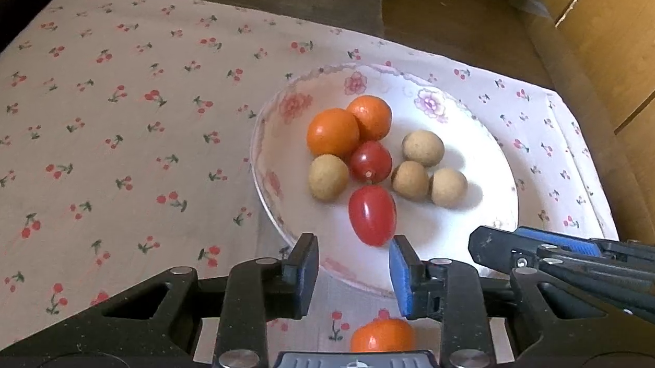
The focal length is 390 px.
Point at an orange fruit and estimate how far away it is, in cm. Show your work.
Position in the image: (373, 115)
Edge pixels: (362, 95), (382, 138)
Span in pixels = √((382 - 362)² + (138 - 95)²) = 47 px
Actual span ≈ 3.3 cm
Distance from the camera = focal length · actual span / span in pixels = 390 · 3.3 / 47 = 27.4 cm
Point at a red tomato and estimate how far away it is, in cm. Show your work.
Position in the image: (371, 202)
Edge pixels: (372, 185), (372, 245)
Span in pixels = 245 - 185 = 60 px
Actual span ≈ 3.5 cm
Distance from the camera = focal length · actual span / span in pixels = 390 · 3.5 / 60 = 22.8 cm
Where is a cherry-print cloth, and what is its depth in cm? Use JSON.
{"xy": [95, 162], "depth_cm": 21.1}
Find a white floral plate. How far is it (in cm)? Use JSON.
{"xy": [280, 157], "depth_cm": 24.4}
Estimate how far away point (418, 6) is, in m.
1.02
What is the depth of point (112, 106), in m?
0.24
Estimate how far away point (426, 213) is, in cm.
26.8
